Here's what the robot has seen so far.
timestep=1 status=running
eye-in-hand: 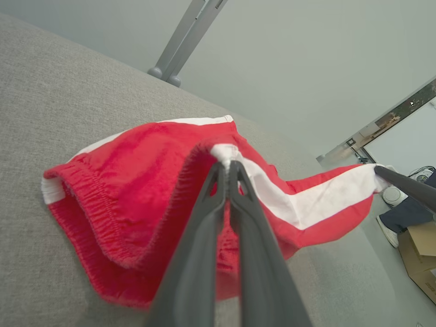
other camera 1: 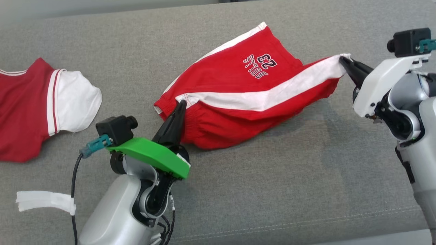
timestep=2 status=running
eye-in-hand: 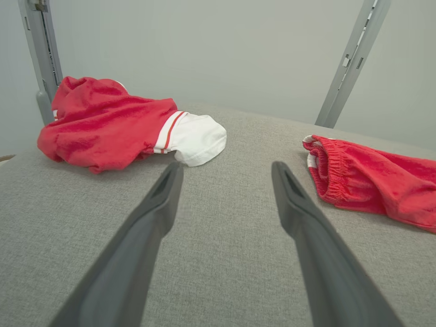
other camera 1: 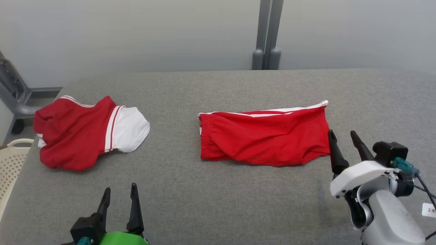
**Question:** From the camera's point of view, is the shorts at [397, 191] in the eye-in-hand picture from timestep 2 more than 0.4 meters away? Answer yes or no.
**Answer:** No.

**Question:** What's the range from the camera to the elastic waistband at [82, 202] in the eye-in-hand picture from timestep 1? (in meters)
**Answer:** 0.164 meters.

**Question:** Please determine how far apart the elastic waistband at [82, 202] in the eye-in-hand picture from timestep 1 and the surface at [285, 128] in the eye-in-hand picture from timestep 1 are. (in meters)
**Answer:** 0.977 meters.

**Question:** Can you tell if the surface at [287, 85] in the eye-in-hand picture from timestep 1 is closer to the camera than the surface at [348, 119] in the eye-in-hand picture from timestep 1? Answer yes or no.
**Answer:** Yes.

